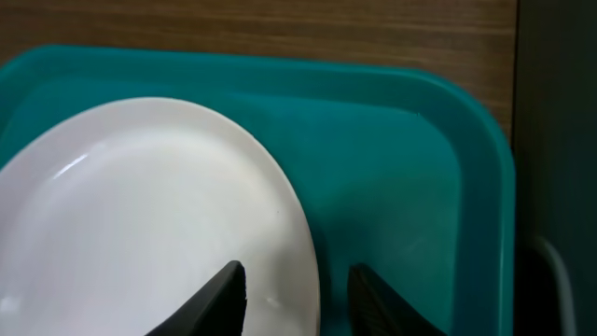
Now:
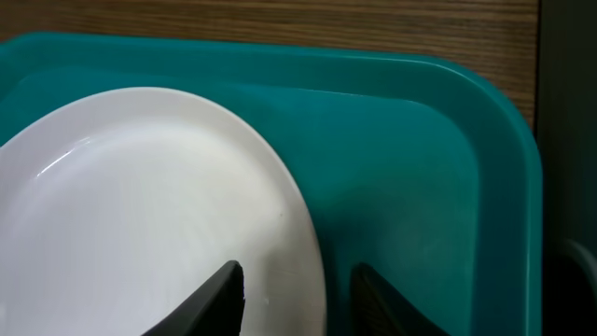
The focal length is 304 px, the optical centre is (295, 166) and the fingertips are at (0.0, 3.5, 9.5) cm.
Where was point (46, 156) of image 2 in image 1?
[57, 163]
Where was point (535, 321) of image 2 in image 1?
[507, 310]
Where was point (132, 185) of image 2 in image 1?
[140, 189]
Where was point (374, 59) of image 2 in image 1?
[365, 71]
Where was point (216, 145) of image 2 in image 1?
[219, 152]
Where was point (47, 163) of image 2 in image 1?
[58, 170]
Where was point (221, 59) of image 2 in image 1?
[222, 70]
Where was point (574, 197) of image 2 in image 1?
[542, 197]
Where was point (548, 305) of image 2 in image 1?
[520, 296]
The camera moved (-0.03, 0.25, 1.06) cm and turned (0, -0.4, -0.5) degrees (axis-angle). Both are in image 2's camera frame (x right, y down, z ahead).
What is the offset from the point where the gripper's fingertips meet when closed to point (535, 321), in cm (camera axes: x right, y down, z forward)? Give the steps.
Same point in image 1: (507, 310)
Lens distortion: small
With the camera's turn undone = (507, 310) rotated by (0, 0.4, 0.5) degrees = (509, 313)
Shift in x = 509 - 535 = -26 px
Pixels from centre = 509 - 295 = 214 px
Depth = (focal length · move right - pixels from centre · move ahead) / shift = (304 · (-0.03) - 214 · 1.06) / (-26) = (-9.12 - 226.84) / (-26) = -235.96 / (-26) = 9.1 cm
Right of the camera = (x - centre x) · depth / focal length = (535 - 295) · 9.1 / 304 = 7.2 cm
Down from the camera = (y - centre y) · depth / focal length = (321 - 166) · 9.1 / 304 = 4.6 cm
Offset = (right, down, depth) - fingertips = (7.2, 4.6, 9.1) - (0.0, 3.5, 9.5) = (7.2, 1.1, -0.4) cm
Would closing now pinch that exact spot? no
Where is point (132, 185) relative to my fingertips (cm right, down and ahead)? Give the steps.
Same point in image 1: (140, 189)
Lens distortion: small, but there's too little parallax to triangulate reliably
Depth ≈ 14.1 cm
Right of the camera = (x - centre x) · depth / focal length = (132 - 295) · 14.1 / 304 = -7.6 cm
Down from the camera = (y - centre y) · depth / focal length = (185 - 166) · 14.1 / 304 = 0.9 cm
Offset = (right, down, depth) - fingertips = (-7.6, 0.9, 14.1) - (0.0, 3.5, 9.5) = (-7.6, -2.6, 4.6) cm
Would closing now pinch that exact spot? no
